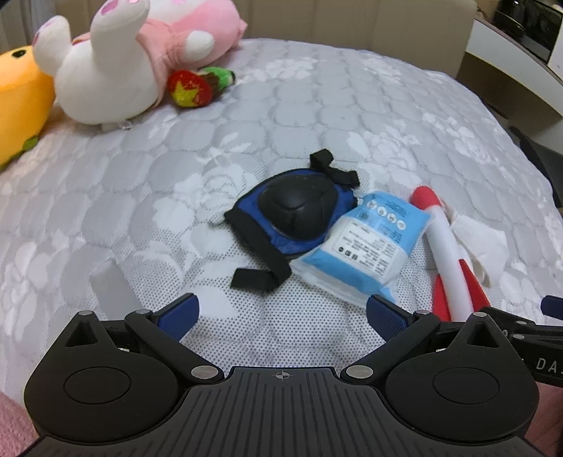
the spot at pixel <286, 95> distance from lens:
16 in
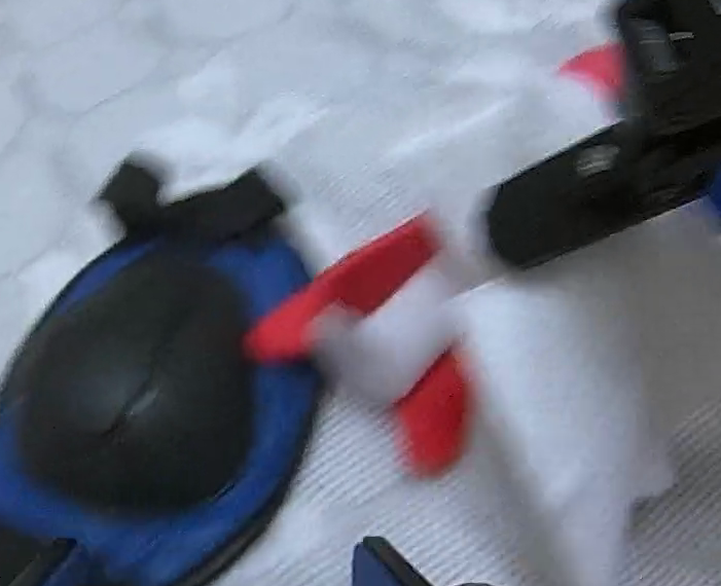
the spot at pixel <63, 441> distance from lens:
7 in
